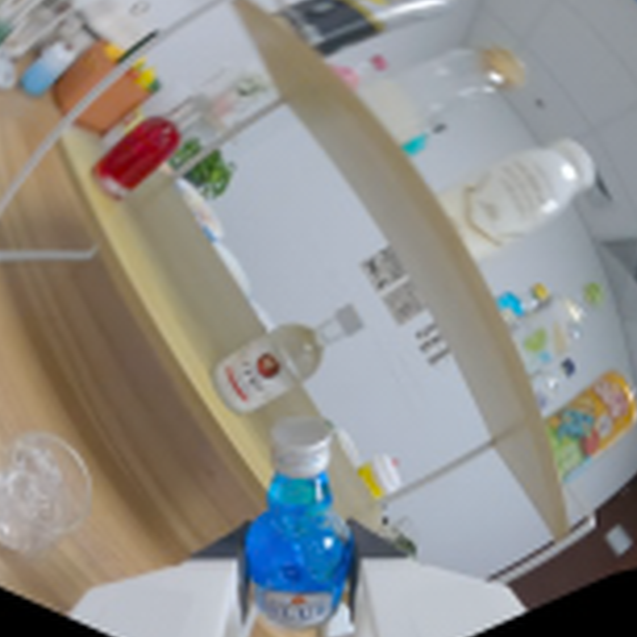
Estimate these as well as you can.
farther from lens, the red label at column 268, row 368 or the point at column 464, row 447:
The point at column 464, row 447.
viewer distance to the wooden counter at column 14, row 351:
0.24 meters.
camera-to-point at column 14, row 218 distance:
0.30 meters.
